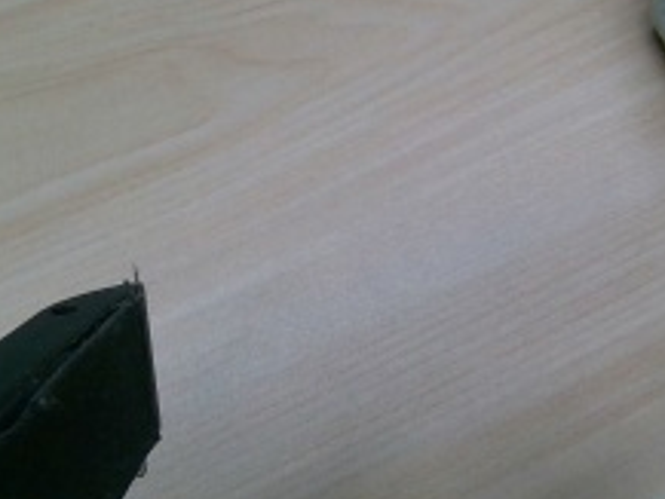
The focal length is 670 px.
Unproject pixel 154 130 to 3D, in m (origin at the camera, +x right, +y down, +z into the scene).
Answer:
(-0.042, -0.029, 0.168)

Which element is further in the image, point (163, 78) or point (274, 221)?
point (163, 78)

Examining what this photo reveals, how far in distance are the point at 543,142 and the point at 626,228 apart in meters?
0.029

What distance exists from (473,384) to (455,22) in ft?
0.322

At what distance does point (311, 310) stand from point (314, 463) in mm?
32

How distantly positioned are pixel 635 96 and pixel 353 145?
2.81 inches

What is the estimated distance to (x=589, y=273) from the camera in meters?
0.138

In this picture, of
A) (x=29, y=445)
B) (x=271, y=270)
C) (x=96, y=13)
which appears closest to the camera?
(x=29, y=445)

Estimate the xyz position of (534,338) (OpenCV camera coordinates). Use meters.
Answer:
(0.042, 0.018, 0.133)

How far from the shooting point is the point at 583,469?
0.120 m

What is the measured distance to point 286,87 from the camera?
170mm

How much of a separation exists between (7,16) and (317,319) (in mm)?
123

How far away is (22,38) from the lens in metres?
0.187

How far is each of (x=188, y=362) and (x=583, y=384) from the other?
0.263ft

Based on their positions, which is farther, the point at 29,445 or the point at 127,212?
the point at 127,212

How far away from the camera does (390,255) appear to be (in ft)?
0.477

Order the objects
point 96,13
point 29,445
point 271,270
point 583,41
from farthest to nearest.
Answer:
point 96,13 → point 583,41 → point 271,270 → point 29,445

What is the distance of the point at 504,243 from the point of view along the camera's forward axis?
0.144 meters

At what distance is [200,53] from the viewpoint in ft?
0.585

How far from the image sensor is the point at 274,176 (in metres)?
0.158

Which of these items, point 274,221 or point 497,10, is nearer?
point 274,221

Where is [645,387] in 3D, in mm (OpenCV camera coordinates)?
(63, 28, 126)

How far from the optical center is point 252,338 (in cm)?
14.0
